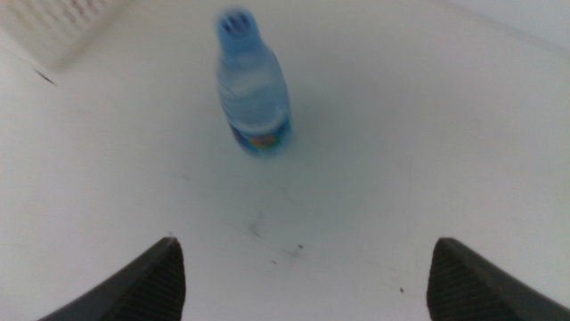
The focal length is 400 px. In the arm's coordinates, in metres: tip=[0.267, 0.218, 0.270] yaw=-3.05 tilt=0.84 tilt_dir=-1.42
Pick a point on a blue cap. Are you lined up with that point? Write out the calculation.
Blue cap: at (236, 26)
Going straight down, the gripper lands: below the picture
Error right in the picture ≈ -0.050 m
Error up in the picture ≈ 0.197 m
Picture right, in the arm's axes = (cos(yaw), sin(yaw)) = (cos(-3.05), sin(-3.05)) = (-0.996, -0.091)
Picture up, in the arm's axes = (-sin(yaw), cos(yaw)) = (0.091, -0.996)
Move = error right * picture right + error up * picture up = -0.050 * (-0.996, -0.091) + 0.197 * (0.091, -0.996) = (0.068, -0.192) m
Goal = tip + move = (0.267, 0.218) + (0.068, -0.192) = (0.335, 0.026) m
Distance to move = sqrt(0.068^2 + (-0.192)^2) = 0.204 m
Lined up (within 0.02 m)? 0.204 >= 0.02, so no
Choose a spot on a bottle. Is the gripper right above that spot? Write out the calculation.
Bottle: at (252, 87)
Going straight down, the gripper lands: below the picture
Error right in the picture ≈ -0.044 m
Error up in the picture ≈ 0.180 m
Picture right, in the arm's axes = (cos(yaw), sin(yaw)) = (cos(-3.05), sin(-3.05)) = (-0.996, -0.091)
Picture up, in the arm's axes = (-sin(yaw), cos(yaw)) = (0.091, -0.996)
Move = error right * picture right + error up * picture up = -0.044 * (-0.996, -0.091) + 0.180 * (0.091, -0.996) = (0.060, -0.175) m
Goal = tip + move = (0.267, 0.218) + (0.060, -0.175) = (0.327, 0.043) m
Distance to move = sqrt(0.060^2 + (-0.175)^2) = 0.185 m
Lined up (within 0.02 m)? 0.185 >= 0.02, so no
